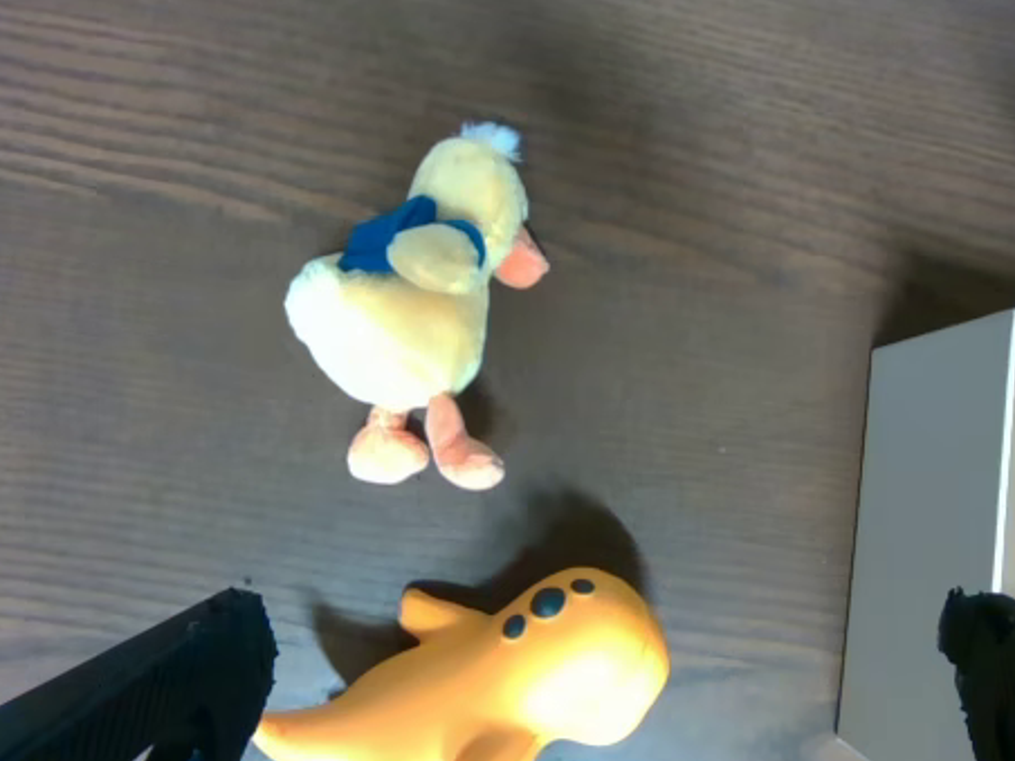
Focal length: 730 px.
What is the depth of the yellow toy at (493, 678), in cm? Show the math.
True size ≈ 12.3 cm
Opposite edges: (335, 698), (667, 657)
Size in pixels = √((667 − 335)² + (698 − 657)²) = 335 px
Distance = focal length × true size ÷ size in pixels = 730 × 12.3 ÷ 335 = 26.8 cm
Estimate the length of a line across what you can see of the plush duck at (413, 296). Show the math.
True size ≈ 14.3 cm
Opposite edges: (373, 482), (447, 140)
Size in pixels = √((447 − 373)² + (482 − 140)²) = 350 px
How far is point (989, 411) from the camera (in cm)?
26.8
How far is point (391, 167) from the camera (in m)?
0.336
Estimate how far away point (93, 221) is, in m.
0.310
